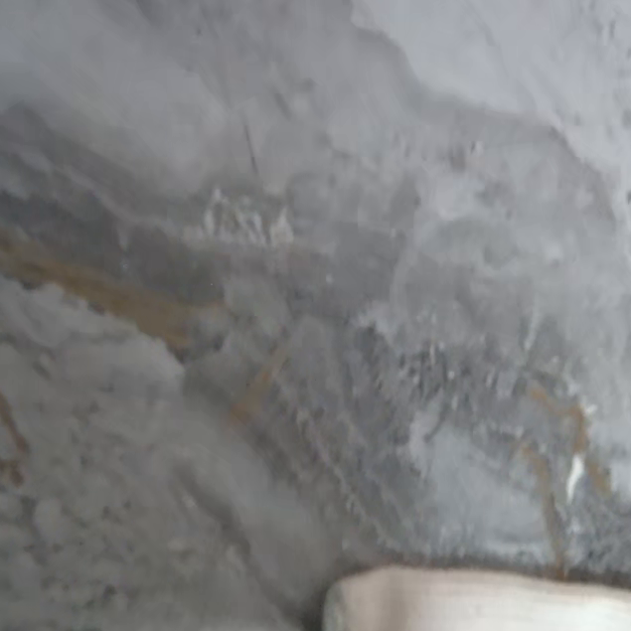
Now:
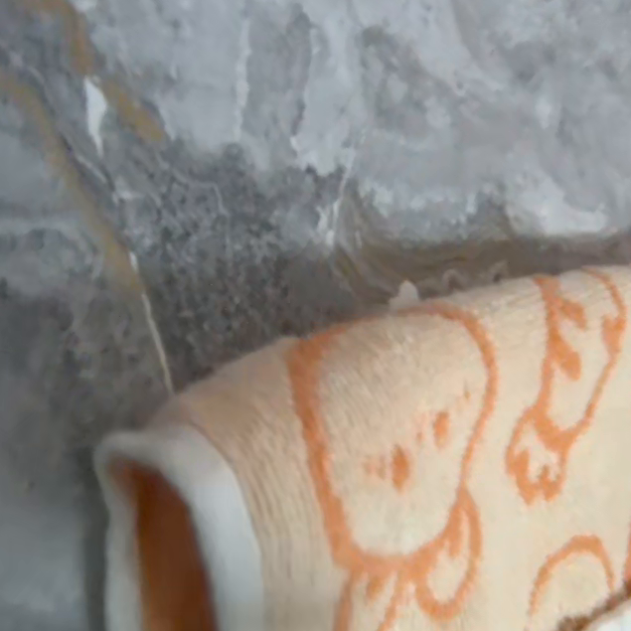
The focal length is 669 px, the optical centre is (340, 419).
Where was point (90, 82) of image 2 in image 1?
[578, 458]
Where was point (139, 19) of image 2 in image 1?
[618, 415]
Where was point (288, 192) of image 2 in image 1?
out of view
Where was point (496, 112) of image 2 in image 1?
out of view
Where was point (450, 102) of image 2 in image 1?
out of view
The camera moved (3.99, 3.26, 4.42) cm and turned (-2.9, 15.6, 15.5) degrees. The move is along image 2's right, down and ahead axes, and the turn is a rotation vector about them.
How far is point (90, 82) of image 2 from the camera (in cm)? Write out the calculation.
Match in image 1: (578, 458)
Lens distortion: small, but non-square pixels can throw off triangulation
Estimated depth: about 8.3 cm
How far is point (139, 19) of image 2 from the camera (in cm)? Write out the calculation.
Match in image 1: (618, 415)
Lens distortion: small, but non-square pixels can throw off triangulation
Estimated depth: about 8.7 cm
